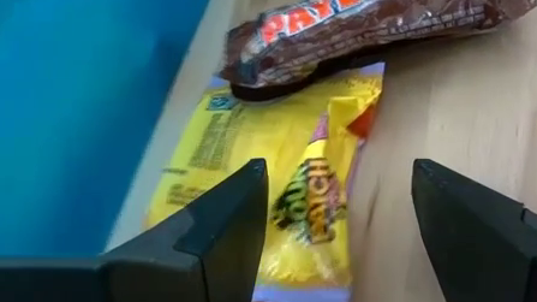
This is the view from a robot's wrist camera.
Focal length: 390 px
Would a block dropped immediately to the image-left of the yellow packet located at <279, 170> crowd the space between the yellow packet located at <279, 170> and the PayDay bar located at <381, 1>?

no

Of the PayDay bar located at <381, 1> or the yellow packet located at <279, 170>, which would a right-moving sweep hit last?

the PayDay bar

